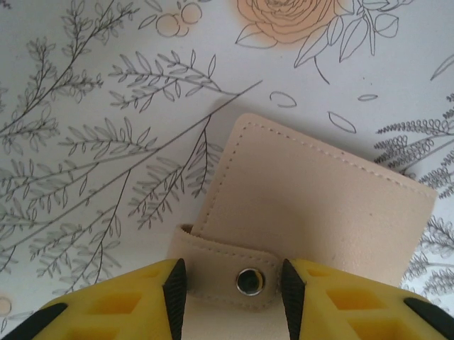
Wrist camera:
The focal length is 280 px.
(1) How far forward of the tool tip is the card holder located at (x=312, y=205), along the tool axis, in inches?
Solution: 0.4 inches
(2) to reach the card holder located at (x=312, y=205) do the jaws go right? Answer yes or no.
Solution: yes
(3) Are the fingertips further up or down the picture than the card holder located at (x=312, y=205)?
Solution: down
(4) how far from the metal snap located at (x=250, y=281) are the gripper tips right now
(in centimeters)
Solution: 0.7 centimeters
